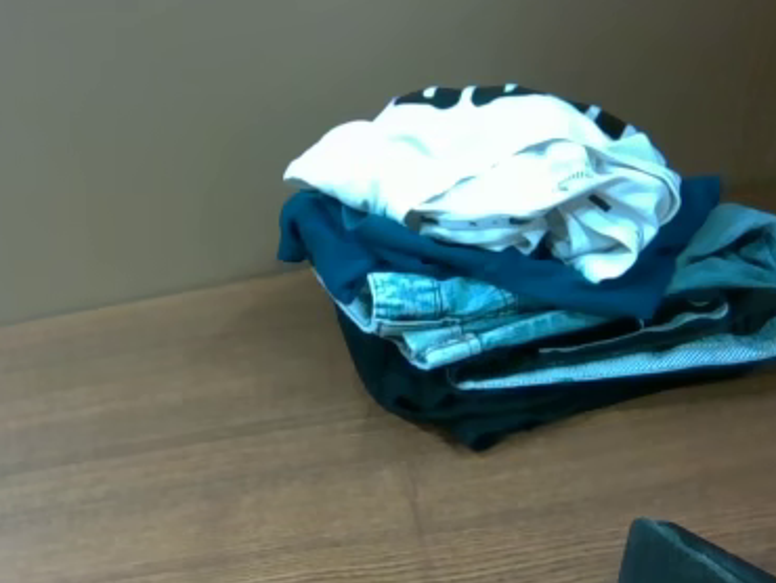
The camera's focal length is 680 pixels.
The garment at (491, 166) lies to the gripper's right.
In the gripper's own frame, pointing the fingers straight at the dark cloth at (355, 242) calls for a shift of 2.5 centimetres to the right and 7.1 centimetres down.
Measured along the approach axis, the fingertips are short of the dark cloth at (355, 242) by 32.6 centimetres.
